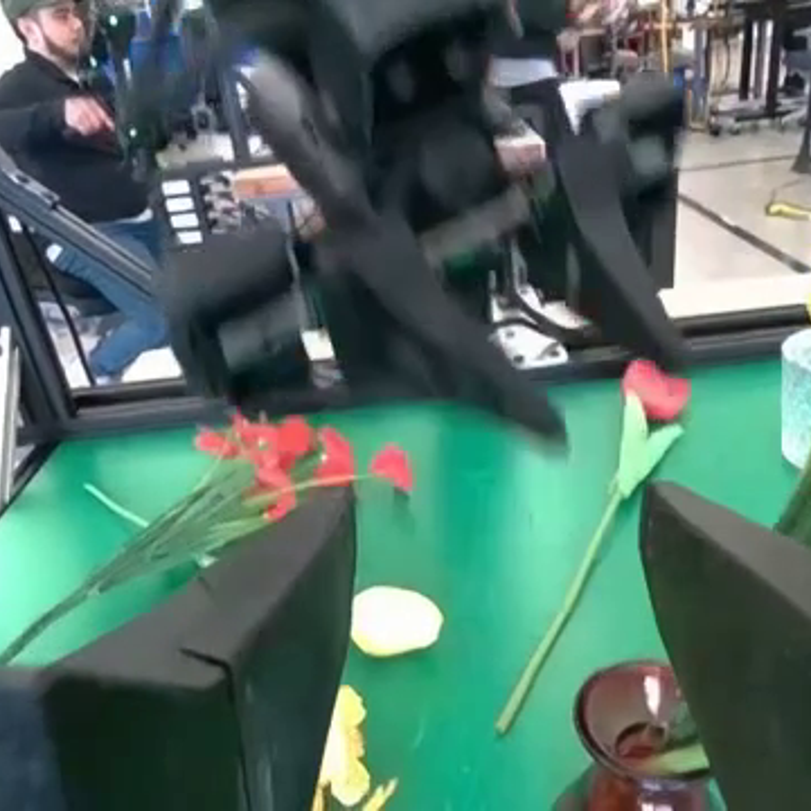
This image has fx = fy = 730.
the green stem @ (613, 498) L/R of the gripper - right
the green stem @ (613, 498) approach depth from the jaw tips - 32 cm
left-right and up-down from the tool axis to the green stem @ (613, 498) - right: 12 cm, down: 17 cm
